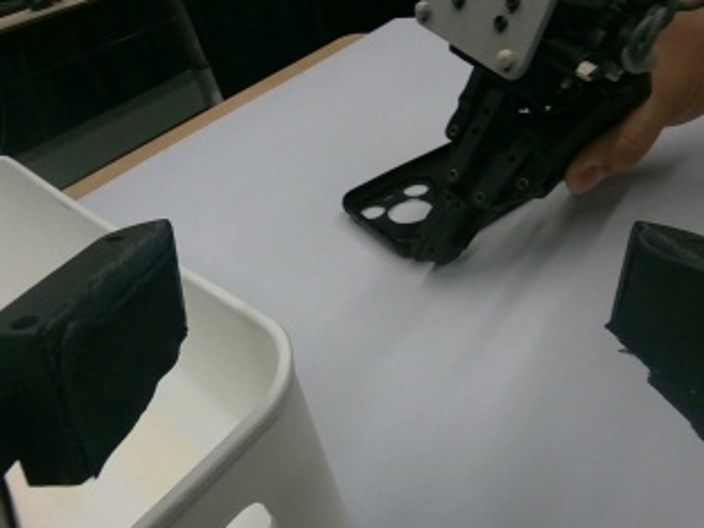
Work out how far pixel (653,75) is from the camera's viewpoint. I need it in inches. Looks like 8.1 inches.
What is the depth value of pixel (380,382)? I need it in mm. 220 millimetres, roughly.
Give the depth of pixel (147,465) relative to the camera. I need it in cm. 21.1 centimetres from the camera.
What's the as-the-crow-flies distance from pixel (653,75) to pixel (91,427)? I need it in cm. Straight line: 23.8 centimetres.
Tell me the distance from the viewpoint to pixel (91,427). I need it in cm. Estimated at 6.8 centimetres.
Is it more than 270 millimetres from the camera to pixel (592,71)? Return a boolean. false
